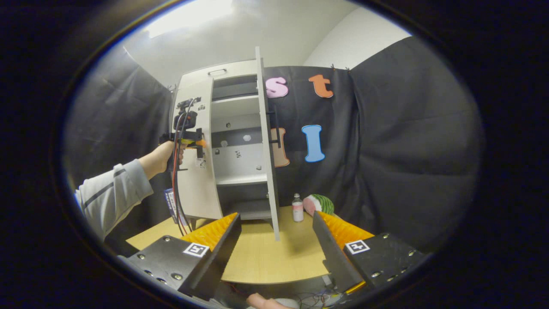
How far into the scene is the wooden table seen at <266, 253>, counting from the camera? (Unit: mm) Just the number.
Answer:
425
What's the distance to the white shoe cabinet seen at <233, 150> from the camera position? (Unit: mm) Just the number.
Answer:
890
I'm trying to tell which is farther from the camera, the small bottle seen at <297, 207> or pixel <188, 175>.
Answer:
small bottle seen at <297, 207>
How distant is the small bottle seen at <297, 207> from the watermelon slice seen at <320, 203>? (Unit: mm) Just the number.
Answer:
138
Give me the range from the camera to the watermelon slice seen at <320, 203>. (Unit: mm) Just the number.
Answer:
730
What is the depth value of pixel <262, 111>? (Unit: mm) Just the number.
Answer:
364
